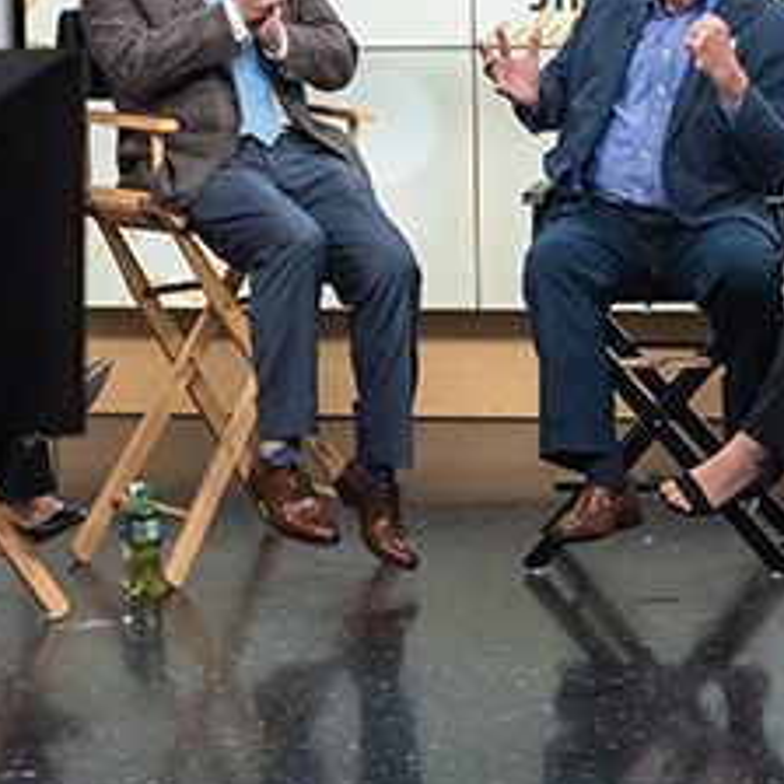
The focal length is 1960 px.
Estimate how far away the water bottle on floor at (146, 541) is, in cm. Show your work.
Opposite edges: (137, 482), (149, 599)
Actual span ≈ 23.0 cm
Span in the image = √((149 − 137)² + (599 − 482)²) = 118 px
Distance = focal length × actual span / span in the image = 1960 × 23.0 / 118 = 382.0 cm
